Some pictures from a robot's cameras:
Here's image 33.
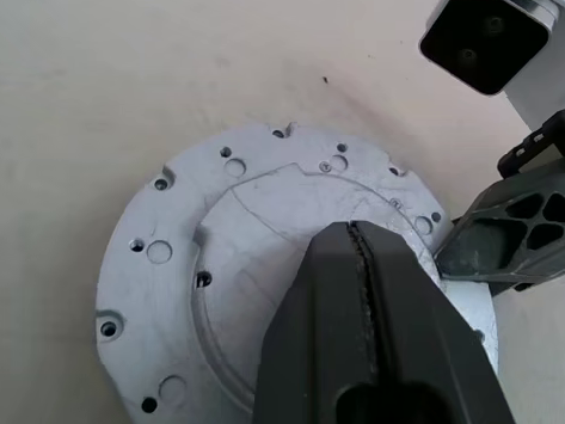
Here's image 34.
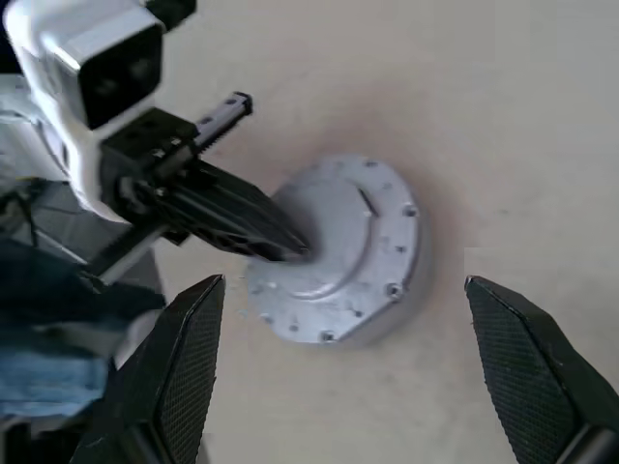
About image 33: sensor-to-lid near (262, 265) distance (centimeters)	10.2
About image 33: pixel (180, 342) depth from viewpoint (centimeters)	9.2
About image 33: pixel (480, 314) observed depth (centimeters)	12.2
